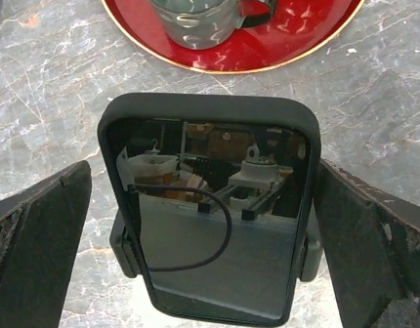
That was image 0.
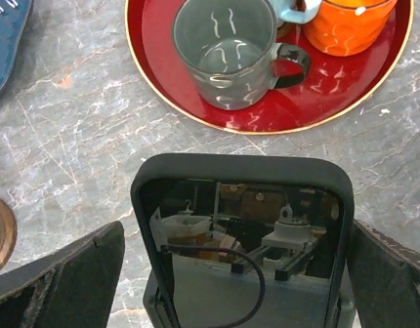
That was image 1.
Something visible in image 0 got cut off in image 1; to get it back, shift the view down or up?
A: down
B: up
A: down
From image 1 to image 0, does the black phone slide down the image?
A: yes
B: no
B: no
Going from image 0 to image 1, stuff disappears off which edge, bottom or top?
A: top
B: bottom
B: bottom
